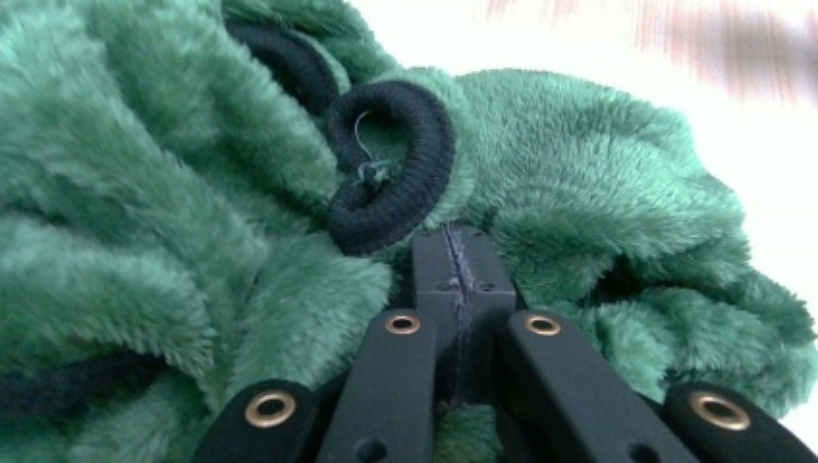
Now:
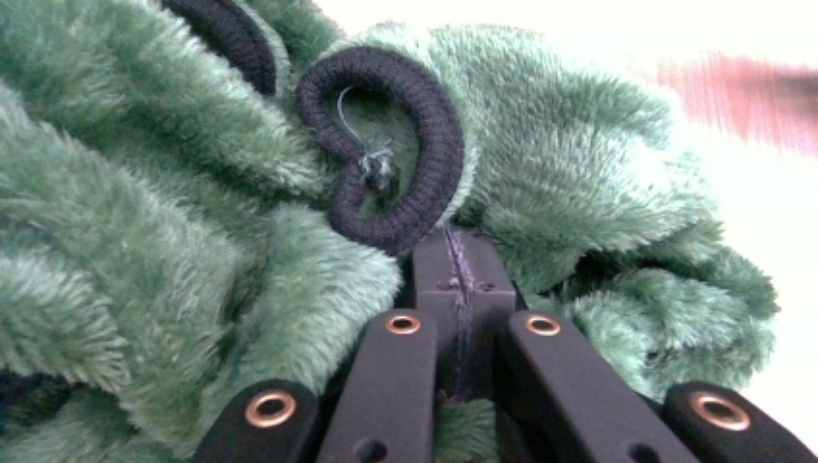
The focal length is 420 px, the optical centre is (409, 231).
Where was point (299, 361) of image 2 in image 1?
moved
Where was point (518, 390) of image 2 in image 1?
on the gripper
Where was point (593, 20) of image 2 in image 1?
[659, 81]
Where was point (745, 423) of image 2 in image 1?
on the gripper
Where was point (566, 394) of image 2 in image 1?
on the gripper
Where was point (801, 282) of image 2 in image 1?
out of view
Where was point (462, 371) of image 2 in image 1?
moved
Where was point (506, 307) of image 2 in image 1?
on the gripper
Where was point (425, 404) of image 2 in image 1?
on the gripper
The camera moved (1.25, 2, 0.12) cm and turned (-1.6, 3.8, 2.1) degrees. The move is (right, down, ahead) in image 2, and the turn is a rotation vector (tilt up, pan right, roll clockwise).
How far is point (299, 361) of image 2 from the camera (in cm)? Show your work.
In image 1: it moved, so can't triangulate
Depth by eye ≈ 6.7 cm
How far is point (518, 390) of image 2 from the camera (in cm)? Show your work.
In image 1: it moves with the camera, so can't triangulate
Depth by eye ≈ 6.6 cm
